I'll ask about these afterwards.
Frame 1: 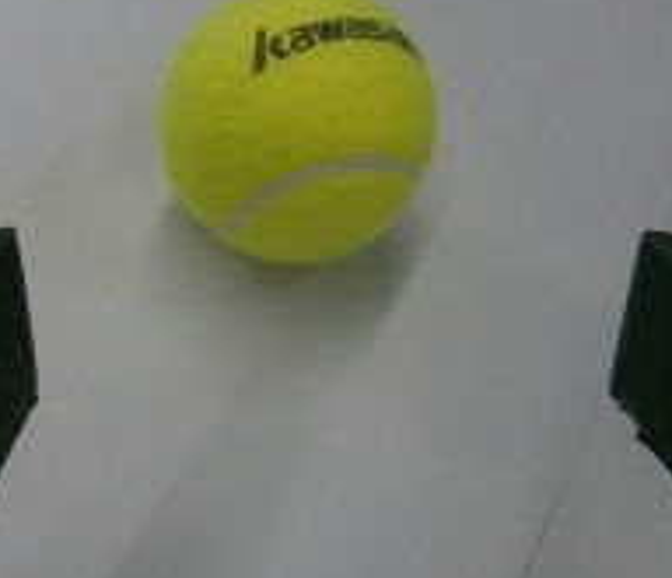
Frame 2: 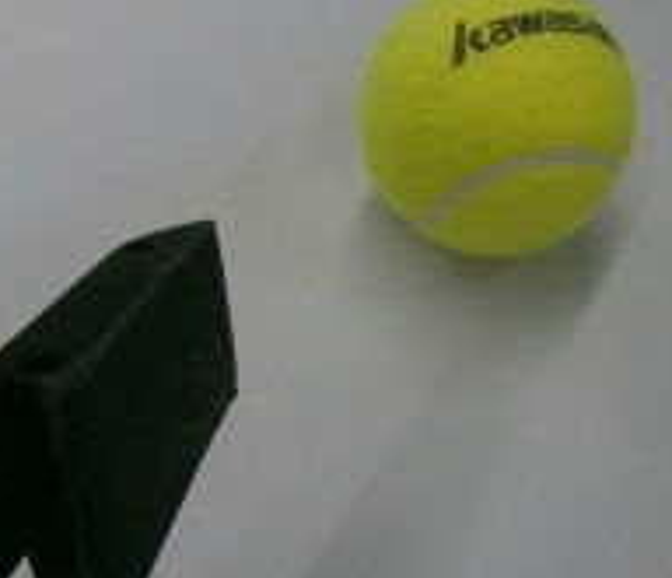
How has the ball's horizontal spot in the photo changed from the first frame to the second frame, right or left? right
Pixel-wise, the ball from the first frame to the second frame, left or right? right
